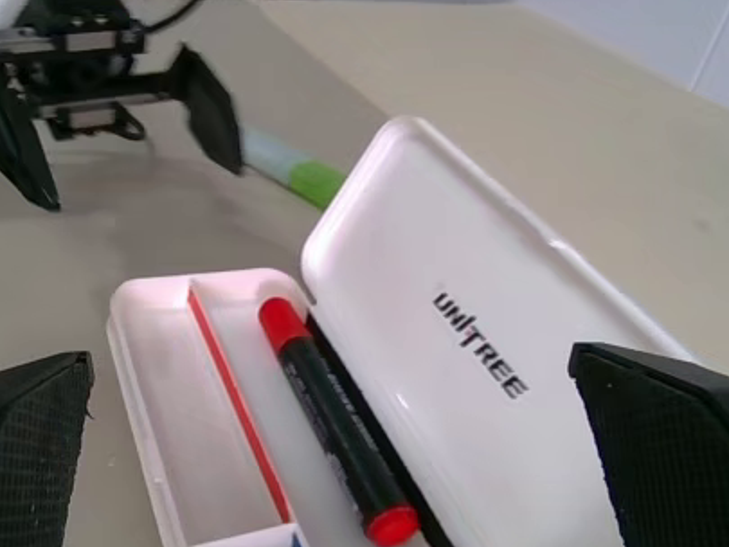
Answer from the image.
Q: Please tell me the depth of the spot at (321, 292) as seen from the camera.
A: 0.332 metres
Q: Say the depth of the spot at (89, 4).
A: 0.289 metres
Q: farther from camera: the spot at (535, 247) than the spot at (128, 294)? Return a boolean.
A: false
